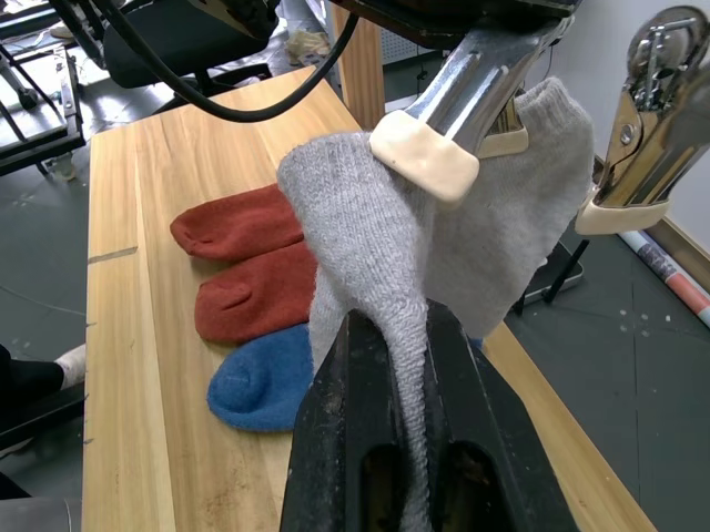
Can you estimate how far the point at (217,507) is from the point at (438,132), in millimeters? Approximately 241 mm.
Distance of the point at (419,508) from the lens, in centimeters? Approximately 6.2 cm.
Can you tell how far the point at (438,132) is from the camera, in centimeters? Approximately 9.3 cm.
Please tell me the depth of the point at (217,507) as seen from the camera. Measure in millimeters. Approximately 240 mm.
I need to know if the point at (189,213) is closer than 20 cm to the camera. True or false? False.
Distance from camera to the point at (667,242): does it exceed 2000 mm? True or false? False.
